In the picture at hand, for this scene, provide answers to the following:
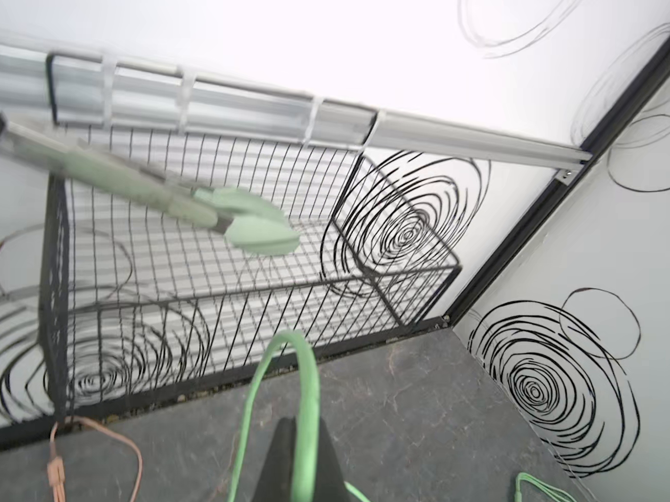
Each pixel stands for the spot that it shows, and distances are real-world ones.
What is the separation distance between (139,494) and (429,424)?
18.07 inches

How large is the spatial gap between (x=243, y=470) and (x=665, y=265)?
70.9 centimetres

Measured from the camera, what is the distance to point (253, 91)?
26.3 centimetres

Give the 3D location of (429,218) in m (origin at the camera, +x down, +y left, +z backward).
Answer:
(-0.052, -0.155, -0.593)

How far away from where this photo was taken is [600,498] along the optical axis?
69.8 cm

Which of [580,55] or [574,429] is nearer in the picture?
[580,55]

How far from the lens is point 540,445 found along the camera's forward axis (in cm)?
69.6

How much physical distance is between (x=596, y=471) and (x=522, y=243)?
409 mm

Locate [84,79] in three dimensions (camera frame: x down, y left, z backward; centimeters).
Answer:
(-10.0, 15.6, -19.5)

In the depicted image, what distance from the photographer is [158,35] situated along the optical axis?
23.1cm

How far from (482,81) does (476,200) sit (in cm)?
23.4

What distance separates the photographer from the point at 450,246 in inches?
27.16

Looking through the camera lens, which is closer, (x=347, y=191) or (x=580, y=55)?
(x=347, y=191)

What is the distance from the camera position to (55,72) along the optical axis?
0.609 ft

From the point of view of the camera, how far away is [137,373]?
479mm

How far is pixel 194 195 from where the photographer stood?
230 mm

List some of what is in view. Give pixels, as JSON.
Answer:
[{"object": "black wire basket", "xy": [186, 265]}]

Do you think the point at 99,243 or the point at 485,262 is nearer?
the point at 99,243
